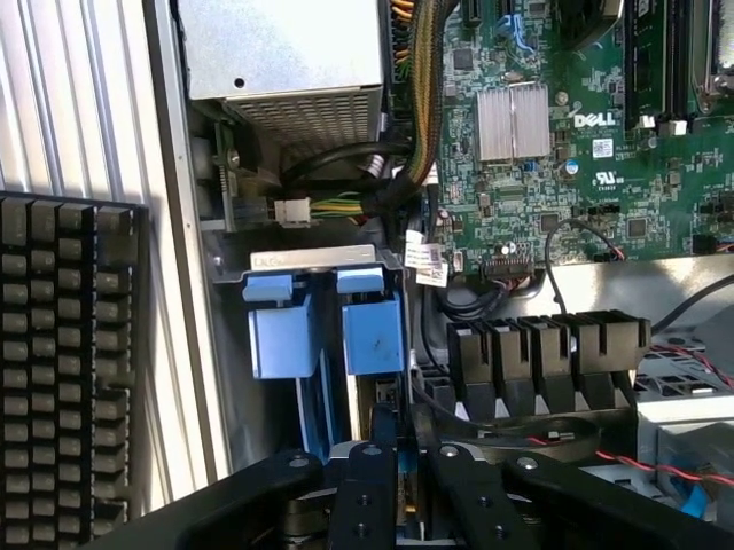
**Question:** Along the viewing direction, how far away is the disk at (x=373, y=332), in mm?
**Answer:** The depth is 166 millimetres.

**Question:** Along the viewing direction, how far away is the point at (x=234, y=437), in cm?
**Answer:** It's about 16.9 centimetres away.

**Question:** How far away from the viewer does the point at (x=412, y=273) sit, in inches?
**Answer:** Around 9.5 inches.

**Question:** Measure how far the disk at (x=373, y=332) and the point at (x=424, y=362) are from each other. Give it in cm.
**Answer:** Around 14.3 centimetres.

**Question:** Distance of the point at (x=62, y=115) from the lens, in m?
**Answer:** Around 0.309 metres.

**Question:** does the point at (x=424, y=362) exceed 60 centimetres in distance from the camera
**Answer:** No.

